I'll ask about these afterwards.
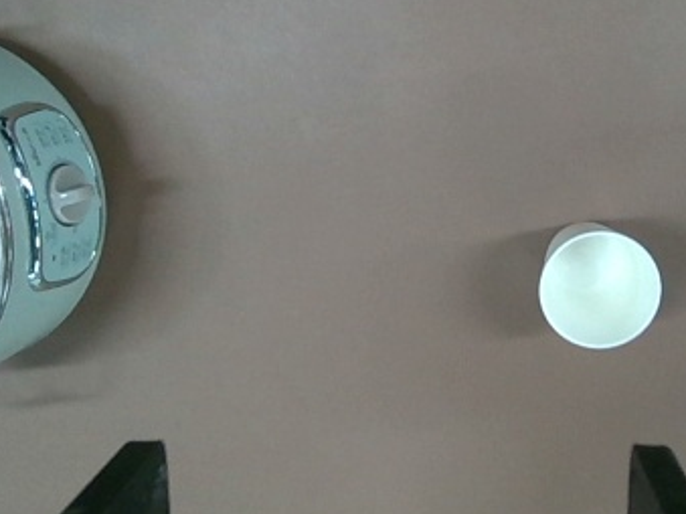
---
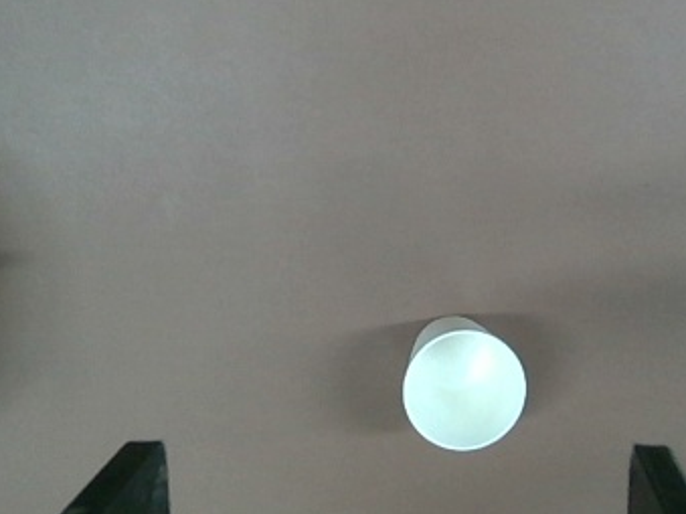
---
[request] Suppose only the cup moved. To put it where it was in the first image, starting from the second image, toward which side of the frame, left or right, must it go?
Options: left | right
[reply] right
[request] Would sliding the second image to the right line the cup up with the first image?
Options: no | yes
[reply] yes
